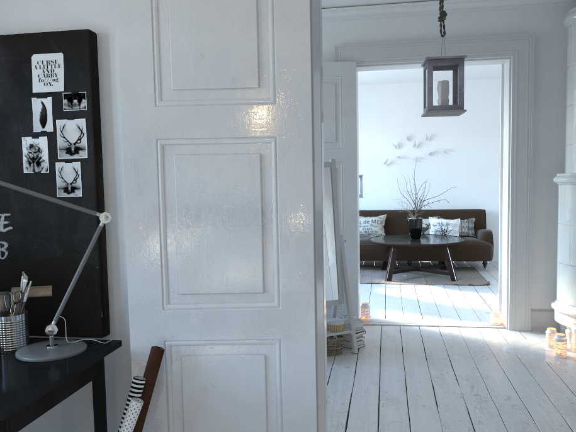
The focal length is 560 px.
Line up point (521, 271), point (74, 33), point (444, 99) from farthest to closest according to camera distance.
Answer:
1. point (521, 271)
2. point (444, 99)
3. point (74, 33)

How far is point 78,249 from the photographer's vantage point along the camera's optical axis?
2144 mm

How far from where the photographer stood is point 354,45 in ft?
16.0

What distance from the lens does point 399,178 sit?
8.84 metres

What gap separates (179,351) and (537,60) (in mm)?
4067

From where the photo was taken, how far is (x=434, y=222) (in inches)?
326

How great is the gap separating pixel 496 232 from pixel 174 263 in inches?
298

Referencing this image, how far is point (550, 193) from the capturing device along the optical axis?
473 cm

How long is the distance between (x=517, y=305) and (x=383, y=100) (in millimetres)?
4795

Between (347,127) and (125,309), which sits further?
(347,127)

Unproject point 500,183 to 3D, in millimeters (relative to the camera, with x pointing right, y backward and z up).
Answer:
(1923, -5040, 293)

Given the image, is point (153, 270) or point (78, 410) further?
point (78, 410)

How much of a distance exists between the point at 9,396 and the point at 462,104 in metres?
2.69

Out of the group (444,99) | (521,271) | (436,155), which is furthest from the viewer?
(436,155)

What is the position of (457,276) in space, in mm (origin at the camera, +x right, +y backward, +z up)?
(2263, -7409, -809)

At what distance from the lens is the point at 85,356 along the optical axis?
1.88 metres

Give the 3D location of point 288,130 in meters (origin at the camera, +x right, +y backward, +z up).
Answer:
(0.00, -1.94, 0.30)

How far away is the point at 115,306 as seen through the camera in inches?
86.5

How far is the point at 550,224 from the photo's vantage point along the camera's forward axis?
15.6 ft

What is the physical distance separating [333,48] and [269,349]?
3586 mm

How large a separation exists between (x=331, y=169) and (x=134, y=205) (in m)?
2.57

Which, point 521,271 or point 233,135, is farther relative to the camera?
point 521,271

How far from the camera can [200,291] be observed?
198cm
